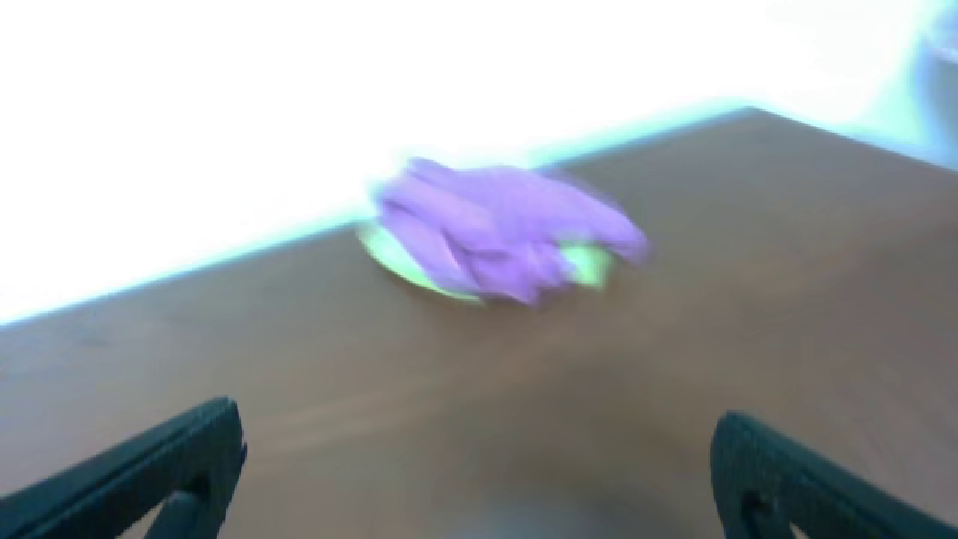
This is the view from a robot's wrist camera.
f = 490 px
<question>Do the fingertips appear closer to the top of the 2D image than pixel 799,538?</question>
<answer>Yes.</answer>
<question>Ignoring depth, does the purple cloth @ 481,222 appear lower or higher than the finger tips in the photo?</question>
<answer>In the photo, the purple cloth @ 481,222 appears higher than the finger tips.</answer>
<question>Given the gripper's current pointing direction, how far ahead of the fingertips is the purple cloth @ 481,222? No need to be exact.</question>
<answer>329 millimetres ahead.</answer>
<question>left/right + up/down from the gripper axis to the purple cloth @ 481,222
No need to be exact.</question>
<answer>Shift 3 millimetres to the right and 69 millimetres down.</answer>
